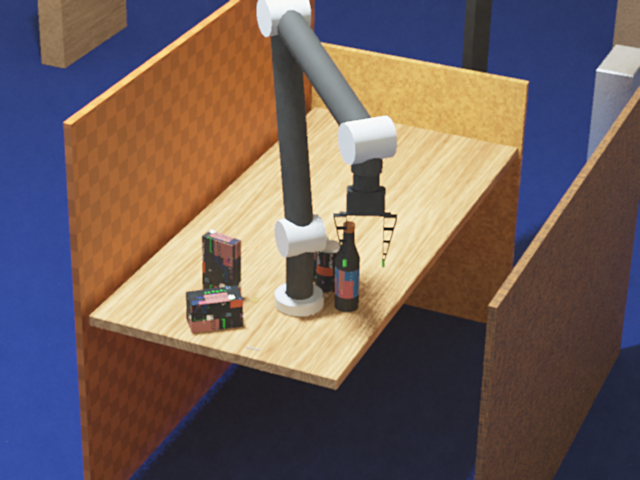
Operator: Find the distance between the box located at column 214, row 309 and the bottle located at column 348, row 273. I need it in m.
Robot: Roughly 0.34 m
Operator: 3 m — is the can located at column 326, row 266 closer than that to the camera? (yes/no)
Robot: No
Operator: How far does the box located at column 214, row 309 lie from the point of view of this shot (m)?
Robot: Roughly 4.07 m
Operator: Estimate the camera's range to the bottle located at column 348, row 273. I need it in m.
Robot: Roughly 4.13 m
